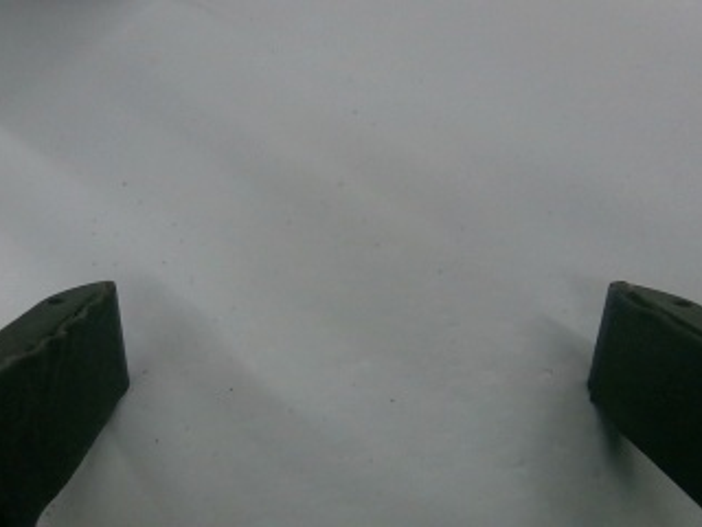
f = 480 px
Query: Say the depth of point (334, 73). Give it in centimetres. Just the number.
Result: 13.9
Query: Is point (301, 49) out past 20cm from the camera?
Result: no
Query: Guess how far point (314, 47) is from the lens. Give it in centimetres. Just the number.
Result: 14.3
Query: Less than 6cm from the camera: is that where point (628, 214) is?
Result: no
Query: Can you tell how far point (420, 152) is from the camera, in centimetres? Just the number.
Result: 13.1
